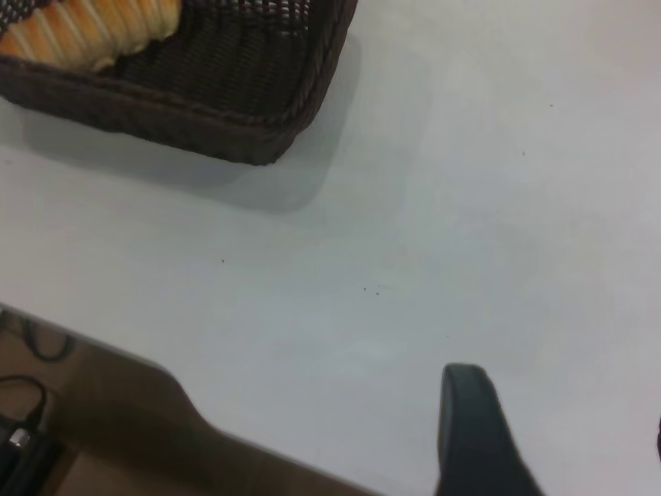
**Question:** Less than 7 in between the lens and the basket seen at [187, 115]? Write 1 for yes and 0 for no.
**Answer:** 0

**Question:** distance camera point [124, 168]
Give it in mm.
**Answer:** 501 mm.

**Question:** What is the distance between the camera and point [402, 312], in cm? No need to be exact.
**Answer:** 45 cm.

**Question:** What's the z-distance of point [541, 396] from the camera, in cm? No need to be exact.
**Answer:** 43 cm.

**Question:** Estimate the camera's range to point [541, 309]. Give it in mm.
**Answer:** 455 mm.

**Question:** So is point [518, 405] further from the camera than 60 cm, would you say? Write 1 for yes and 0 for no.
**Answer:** 0

